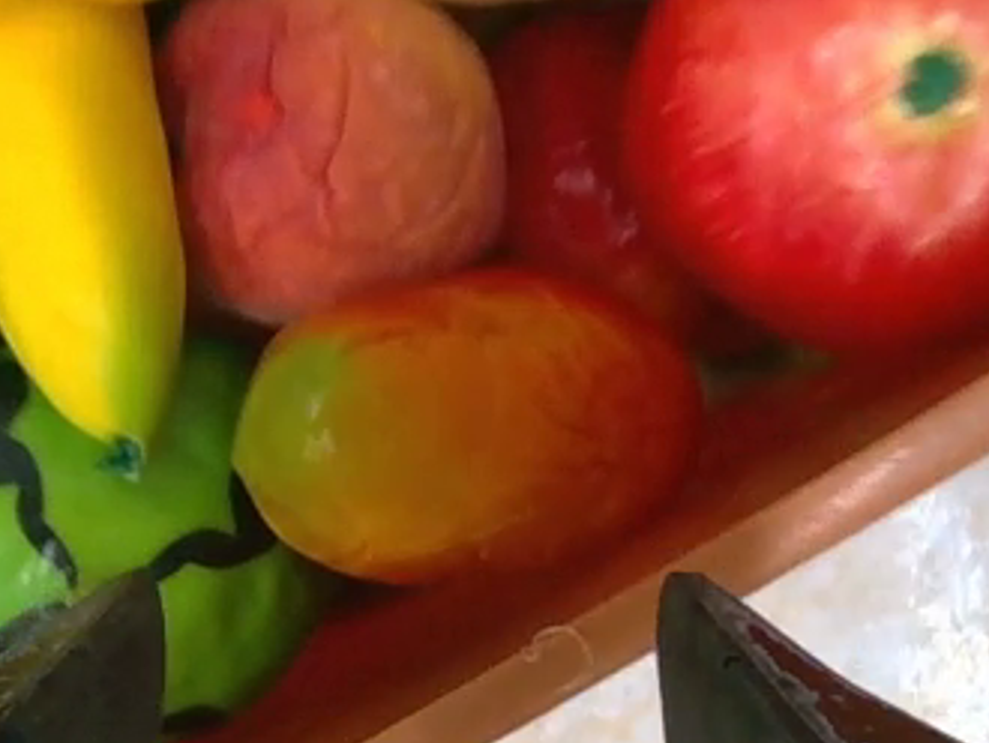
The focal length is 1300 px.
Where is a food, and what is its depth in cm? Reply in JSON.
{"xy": [463, 420], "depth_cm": 18.5}
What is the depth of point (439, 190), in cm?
21.1
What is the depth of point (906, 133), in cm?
17.4
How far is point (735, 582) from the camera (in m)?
0.166
